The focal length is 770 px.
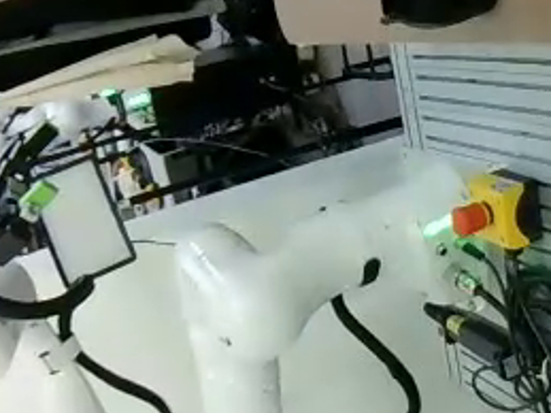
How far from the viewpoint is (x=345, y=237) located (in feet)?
3.243

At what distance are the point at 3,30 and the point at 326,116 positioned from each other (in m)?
1.782

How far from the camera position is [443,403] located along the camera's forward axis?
48.74 inches

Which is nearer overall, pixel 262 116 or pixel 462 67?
pixel 462 67

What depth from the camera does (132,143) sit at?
3.267 metres

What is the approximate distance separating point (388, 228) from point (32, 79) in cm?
138.7

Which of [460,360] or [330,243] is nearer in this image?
[330,243]

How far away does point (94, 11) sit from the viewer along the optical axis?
2027 millimetres

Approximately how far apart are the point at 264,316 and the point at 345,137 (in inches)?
97.77

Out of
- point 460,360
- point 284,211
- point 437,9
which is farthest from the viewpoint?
point 284,211

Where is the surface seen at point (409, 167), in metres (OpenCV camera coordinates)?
(0.198, -0.059, 1.134)

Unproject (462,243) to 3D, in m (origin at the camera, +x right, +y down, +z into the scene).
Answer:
(0.245, 0.049, 0.994)

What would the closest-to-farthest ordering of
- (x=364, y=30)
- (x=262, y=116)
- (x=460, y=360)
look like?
(x=364, y=30), (x=460, y=360), (x=262, y=116)

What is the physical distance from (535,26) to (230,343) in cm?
51.3

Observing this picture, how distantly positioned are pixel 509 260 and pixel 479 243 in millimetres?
46

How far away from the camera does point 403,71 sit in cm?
112.2

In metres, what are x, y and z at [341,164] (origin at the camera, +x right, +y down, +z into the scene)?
(0.118, -0.075, 1.395)

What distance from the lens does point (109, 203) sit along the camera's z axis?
49.17 inches

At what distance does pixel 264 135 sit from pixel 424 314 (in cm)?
251.1

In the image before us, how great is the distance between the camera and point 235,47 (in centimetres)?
323.9

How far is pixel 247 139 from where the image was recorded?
12.094 feet

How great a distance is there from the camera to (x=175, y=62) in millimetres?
2107

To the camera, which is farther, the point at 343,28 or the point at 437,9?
the point at 343,28
